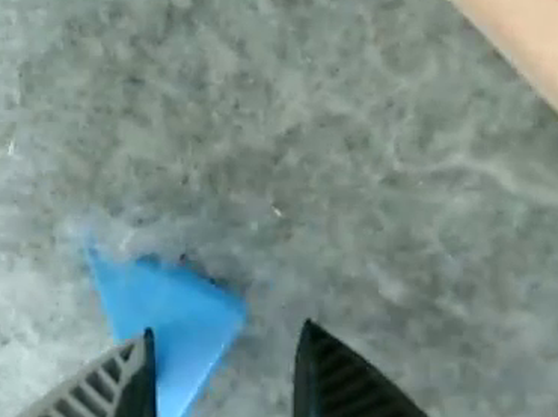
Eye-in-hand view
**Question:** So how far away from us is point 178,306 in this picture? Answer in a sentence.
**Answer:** The estimated depth of point 178,306 from the camera is 122 mm.

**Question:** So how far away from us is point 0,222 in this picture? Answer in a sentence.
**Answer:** The estimated depth of point 0,222 from the camera is 131 mm.

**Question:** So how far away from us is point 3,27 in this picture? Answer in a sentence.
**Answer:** The estimated depth of point 3,27 from the camera is 126 mm.

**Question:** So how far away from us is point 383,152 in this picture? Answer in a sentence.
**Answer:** The estimated depth of point 383,152 from the camera is 128 mm.

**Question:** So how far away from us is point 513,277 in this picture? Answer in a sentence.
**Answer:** The estimated depth of point 513,277 from the camera is 131 mm.

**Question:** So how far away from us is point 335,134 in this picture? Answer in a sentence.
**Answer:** The estimated depth of point 335,134 from the camera is 128 mm.

